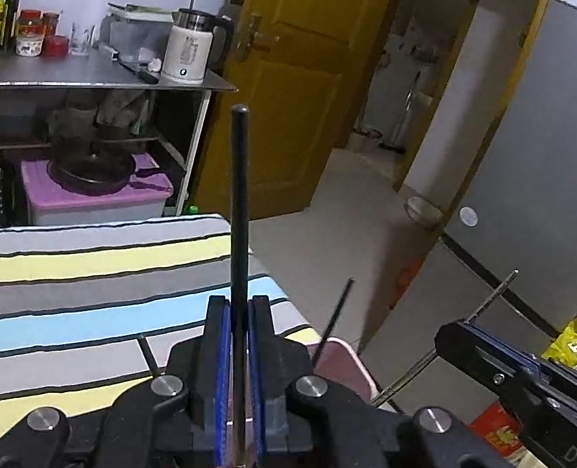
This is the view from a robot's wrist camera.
| straight-line distance the surface at x=145, y=60 to the black chopstick seen at x=240, y=205 | 1.37 meters |
| the surface at x=56, y=74 → the surface at x=418, y=201 length | 2.56 meters |
| the surface at x=222, y=58 → the surface at x=388, y=159 length | 2.79 meters |
